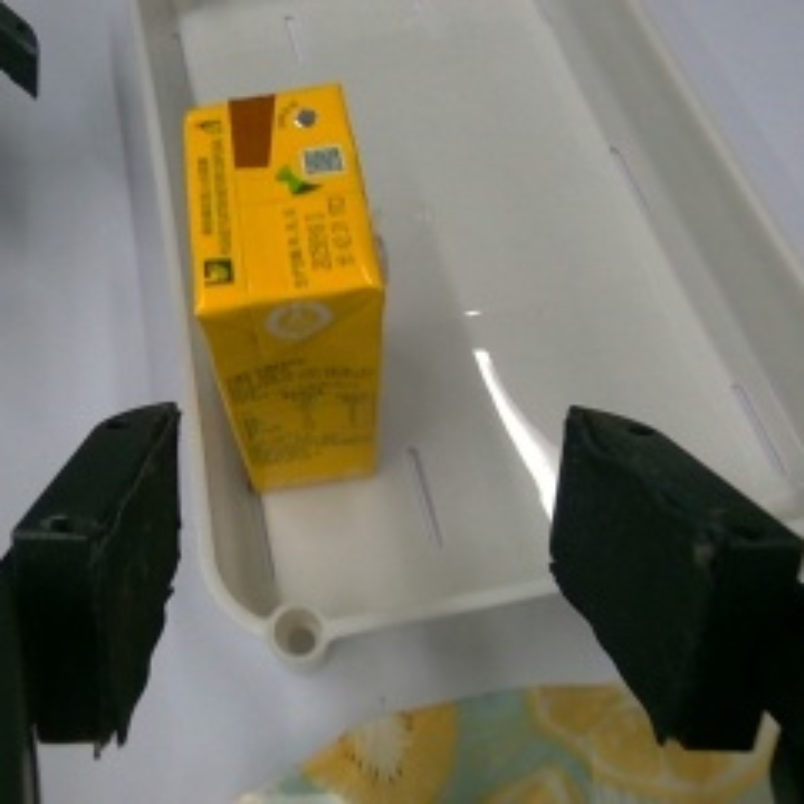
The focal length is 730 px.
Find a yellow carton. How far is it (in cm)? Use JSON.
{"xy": [289, 293], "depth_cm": 15.3}
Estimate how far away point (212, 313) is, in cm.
15.4
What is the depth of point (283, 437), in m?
0.209
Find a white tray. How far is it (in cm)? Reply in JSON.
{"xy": [601, 289], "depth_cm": 28.0}
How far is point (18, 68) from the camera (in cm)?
25.0
